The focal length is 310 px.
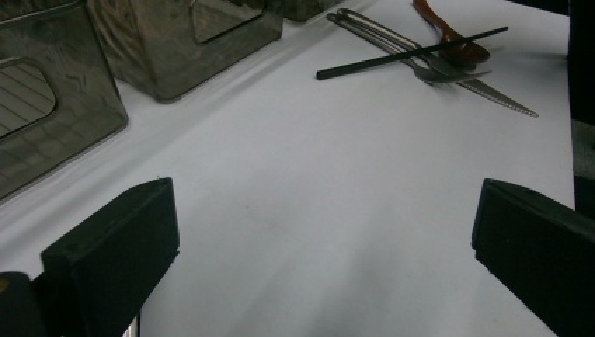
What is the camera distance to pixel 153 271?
7.4cm

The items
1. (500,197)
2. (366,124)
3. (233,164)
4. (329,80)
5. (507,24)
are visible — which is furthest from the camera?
(507,24)

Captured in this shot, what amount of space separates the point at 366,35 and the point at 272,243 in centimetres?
25.5

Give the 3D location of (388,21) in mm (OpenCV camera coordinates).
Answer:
(105, -171, 353)

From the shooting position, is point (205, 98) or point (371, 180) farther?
point (205, 98)

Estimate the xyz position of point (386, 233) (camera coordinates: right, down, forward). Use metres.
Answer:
(0.048, 0.035, 0.163)

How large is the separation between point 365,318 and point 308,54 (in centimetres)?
23.0

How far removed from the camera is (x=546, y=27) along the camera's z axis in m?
0.389

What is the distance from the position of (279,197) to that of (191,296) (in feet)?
0.220

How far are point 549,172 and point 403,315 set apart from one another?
0.523 feet

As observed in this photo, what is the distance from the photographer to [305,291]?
0.138m

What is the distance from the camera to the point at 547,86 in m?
0.288

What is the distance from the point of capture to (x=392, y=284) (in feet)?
0.475

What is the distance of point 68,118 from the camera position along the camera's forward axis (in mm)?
161

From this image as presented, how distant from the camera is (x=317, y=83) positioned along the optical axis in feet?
0.828

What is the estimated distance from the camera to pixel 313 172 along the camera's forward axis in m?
0.187

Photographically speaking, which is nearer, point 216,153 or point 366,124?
point 216,153

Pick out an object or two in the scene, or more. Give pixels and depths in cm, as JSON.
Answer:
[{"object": "brown spoon", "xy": [449, 32], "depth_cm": 32.4}]
